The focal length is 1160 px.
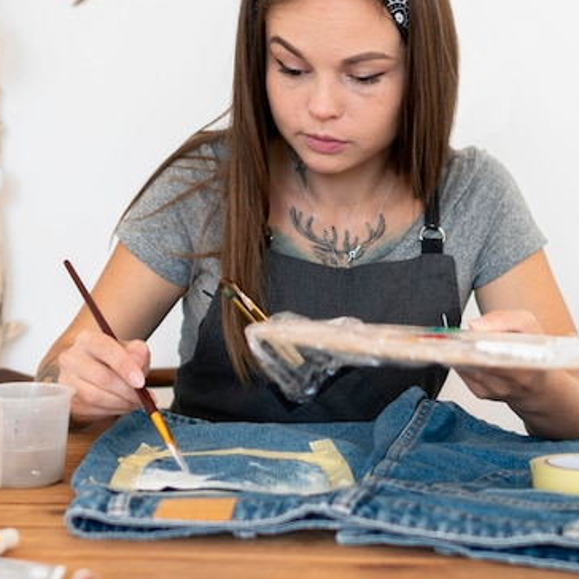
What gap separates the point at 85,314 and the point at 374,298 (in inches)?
14.8

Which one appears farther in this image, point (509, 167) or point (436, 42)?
point (509, 167)

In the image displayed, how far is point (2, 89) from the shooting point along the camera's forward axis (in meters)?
2.11

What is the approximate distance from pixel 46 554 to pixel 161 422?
226 mm

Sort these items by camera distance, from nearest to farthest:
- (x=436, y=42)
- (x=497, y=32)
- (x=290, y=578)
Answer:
(x=290, y=578), (x=436, y=42), (x=497, y=32)

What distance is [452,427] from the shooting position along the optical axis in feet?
3.79

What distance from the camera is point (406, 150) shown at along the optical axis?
61.6 inches

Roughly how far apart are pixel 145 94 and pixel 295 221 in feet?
2.03

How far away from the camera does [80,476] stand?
3.20ft

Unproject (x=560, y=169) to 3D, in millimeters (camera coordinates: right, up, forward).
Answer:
(496, 219, 2096)

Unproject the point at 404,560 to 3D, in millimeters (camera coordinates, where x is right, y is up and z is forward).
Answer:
(79, -186, 799)

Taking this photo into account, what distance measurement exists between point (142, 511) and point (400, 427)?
0.31 meters

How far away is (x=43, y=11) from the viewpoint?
2.09 metres

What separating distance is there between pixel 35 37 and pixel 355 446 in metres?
1.28

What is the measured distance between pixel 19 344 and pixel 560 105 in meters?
1.08

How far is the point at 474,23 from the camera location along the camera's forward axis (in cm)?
207

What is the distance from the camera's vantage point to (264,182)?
5.11 feet

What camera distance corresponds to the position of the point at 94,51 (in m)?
2.10

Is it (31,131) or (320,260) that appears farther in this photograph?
(31,131)

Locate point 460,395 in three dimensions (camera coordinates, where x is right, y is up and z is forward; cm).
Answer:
(32, -20, 217)

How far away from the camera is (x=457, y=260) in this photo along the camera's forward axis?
160 cm

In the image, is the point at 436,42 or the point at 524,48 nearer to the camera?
the point at 436,42

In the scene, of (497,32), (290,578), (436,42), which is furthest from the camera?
(497,32)
